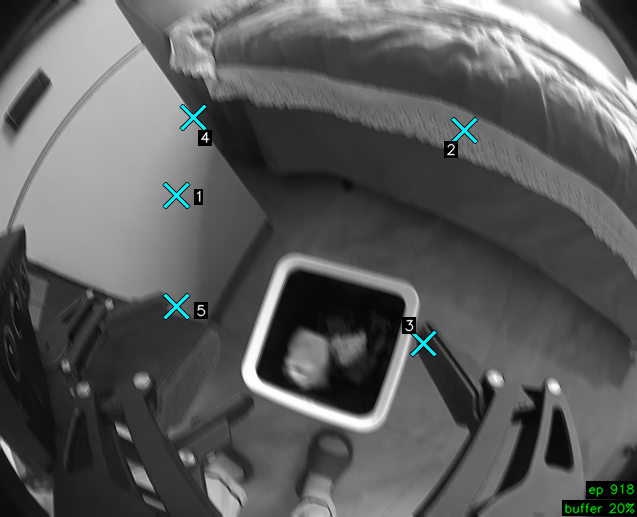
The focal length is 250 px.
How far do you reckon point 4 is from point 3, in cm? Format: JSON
{"estimate_cm": 42.4}
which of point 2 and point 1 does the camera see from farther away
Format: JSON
{"estimate": "point 1"}
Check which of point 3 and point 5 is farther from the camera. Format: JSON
{"estimate": "point 5"}
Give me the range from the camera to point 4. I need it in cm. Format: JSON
{"estimate_cm": 30.9}
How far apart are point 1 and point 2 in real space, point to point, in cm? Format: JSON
{"estimate_cm": 46.6}
